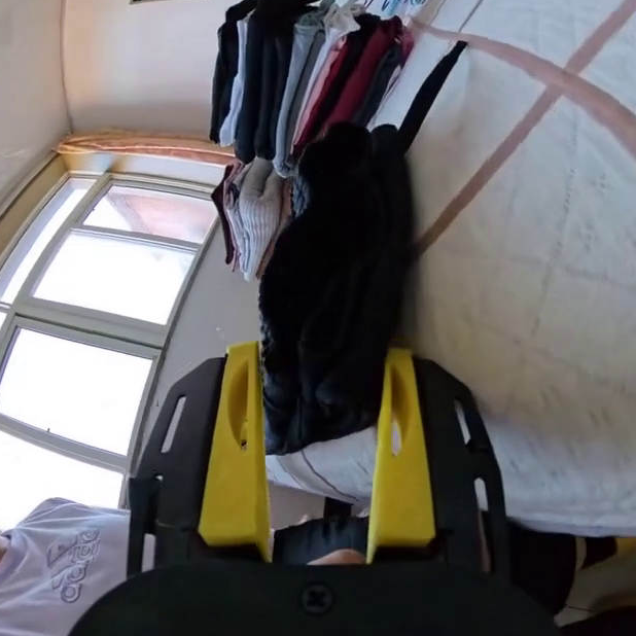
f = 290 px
Along the camera's viewing axis, pixel (443, 190) is 15.2 cm out.
The estimated depth of pixel (132, 596) from the camera is 3.1 cm.
The camera sees pixel (479, 147) at a depth of 12.5 cm.
